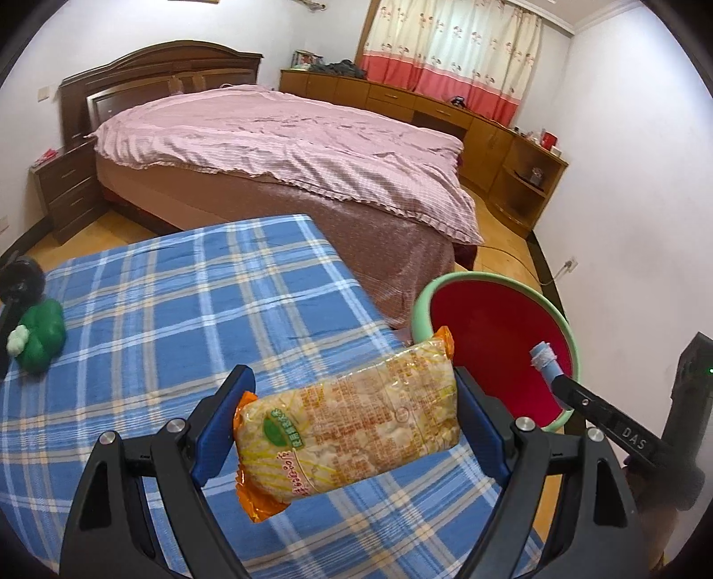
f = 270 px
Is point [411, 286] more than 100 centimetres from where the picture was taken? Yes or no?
No

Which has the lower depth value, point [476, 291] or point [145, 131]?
Point [476, 291]

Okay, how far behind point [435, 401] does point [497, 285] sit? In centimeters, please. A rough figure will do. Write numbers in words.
Twenty-seven centimetres

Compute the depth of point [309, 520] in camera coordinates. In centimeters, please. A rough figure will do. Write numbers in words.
Fourteen centimetres

